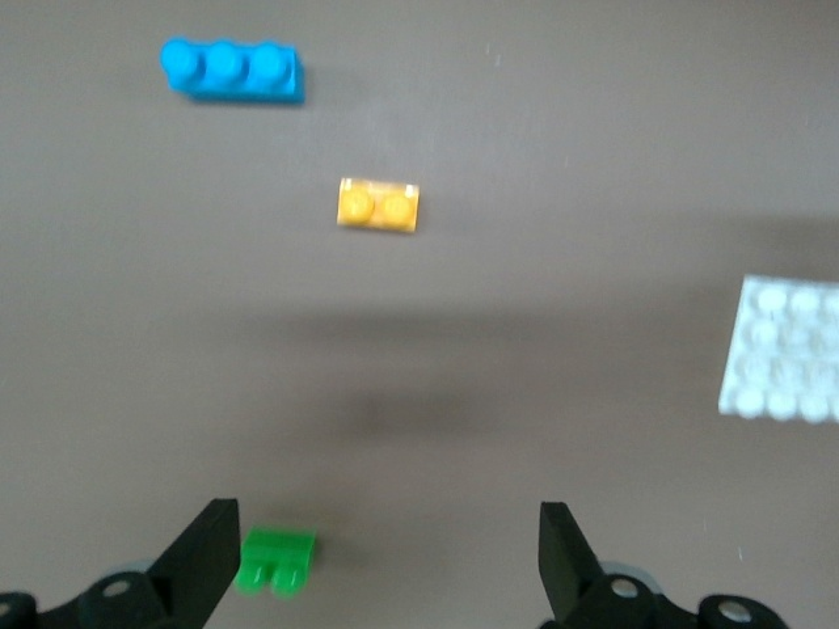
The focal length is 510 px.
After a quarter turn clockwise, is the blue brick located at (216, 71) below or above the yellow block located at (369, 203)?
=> Above.
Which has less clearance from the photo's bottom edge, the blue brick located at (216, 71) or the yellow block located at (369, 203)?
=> The yellow block.
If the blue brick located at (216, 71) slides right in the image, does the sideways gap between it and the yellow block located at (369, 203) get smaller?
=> Yes.
